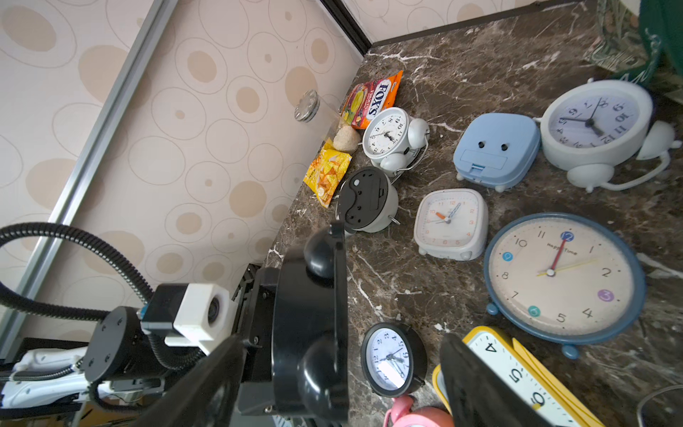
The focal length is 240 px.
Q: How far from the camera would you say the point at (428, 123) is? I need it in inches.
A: 18.2
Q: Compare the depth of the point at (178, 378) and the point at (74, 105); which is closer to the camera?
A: point at (178, 378)
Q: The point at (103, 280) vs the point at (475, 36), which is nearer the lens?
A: point at (475, 36)
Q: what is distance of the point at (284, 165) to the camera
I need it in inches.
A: 28.5
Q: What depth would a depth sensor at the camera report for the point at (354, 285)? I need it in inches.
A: 18.0
